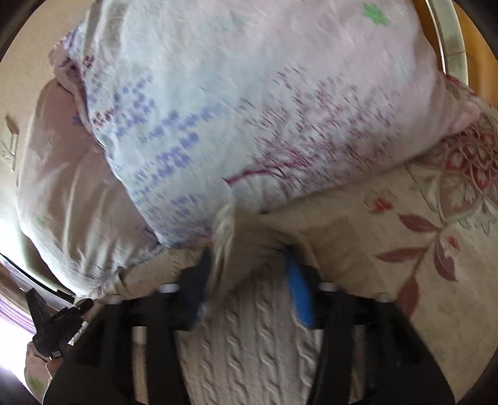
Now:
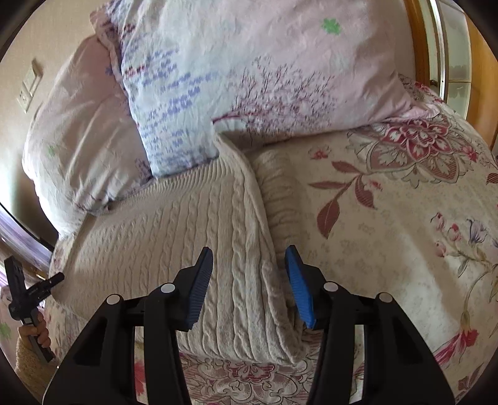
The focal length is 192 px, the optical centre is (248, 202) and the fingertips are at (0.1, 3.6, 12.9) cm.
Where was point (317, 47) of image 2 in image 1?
[368, 46]
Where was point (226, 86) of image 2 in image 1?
[239, 126]
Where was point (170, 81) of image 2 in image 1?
[150, 127]
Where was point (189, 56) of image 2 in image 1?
[169, 82]
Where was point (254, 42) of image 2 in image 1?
[271, 44]
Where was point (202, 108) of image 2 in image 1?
[207, 164]
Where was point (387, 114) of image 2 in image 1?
[445, 131]
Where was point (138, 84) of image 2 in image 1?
[112, 136]
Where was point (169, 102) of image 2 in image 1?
[156, 159]
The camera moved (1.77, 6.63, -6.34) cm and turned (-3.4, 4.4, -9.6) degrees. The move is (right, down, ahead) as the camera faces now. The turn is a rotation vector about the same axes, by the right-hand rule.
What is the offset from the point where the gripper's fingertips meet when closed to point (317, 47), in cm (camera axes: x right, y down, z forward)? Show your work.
Same point in image 1: (368, 46)
Lens distortion: too large to triangulate
Depth ~ 13.7 cm
Right of the camera ~ 6.9 cm
Down from the camera ~ -15.7 cm
Offset = (right, down, depth) - fingertips = (6.9, -15.7, 13.7) - (0.1, 3.6, 12.9) = (6.8, -19.3, 0.8) cm
Between the fingers? no
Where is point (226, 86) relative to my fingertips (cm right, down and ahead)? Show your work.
Same point in image 1: (239, 126)
Lens distortion: too large to triangulate
Depth ~ 17.9 cm
Right of the camera ~ -2.3 cm
Down from the camera ~ -12.4 cm
Offset = (right, down, depth) - fingertips = (-2.3, -12.4, 17.9) - (0.1, 3.6, 12.9) = (-2.4, -16.0, 5.0) cm
Between the fingers? no
